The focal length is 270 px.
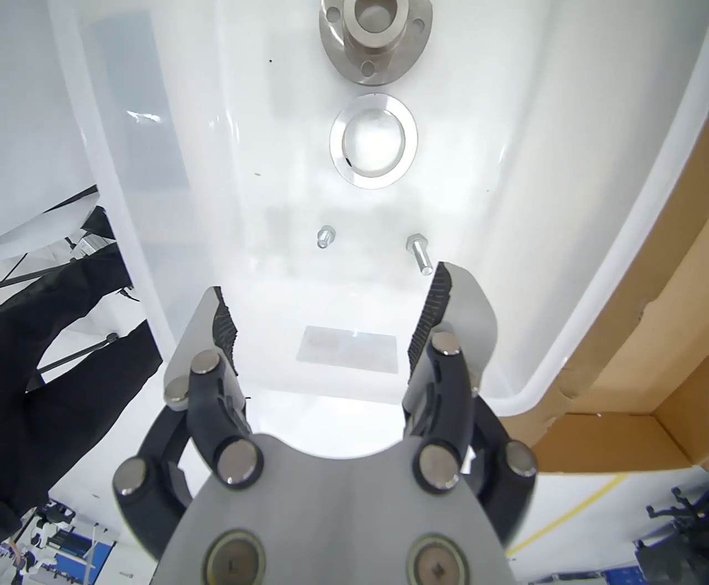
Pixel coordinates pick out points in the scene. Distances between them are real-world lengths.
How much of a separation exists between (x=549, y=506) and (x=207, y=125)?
11.178 ft

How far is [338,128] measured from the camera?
0.159 metres

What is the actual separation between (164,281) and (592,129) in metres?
0.256

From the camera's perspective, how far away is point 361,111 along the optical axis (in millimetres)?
153

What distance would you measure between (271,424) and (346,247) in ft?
0.905

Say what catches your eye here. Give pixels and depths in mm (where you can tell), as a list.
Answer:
- steel ring (373,140)
- flange (375,37): 116 mm
- short bolt (326,236): 191 mm
- longer bolt (419,253): 193 mm
- white tray (553,221): 176 mm

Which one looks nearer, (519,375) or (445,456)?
(445,456)

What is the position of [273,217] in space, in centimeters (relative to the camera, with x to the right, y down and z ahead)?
(-5.0, -4.6, 19.3)

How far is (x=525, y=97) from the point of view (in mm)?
141

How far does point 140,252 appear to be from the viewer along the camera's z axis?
0.373ft

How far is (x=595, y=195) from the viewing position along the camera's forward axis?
16.3cm

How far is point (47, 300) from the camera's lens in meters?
0.566

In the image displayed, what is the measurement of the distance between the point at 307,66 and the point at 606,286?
177mm

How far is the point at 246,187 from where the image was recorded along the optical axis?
0.183m

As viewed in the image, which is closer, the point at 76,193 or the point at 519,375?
the point at 519,375

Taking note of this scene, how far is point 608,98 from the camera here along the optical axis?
0.444ft

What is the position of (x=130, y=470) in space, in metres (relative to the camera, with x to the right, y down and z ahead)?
(-0.054, 0.048, 0.065)
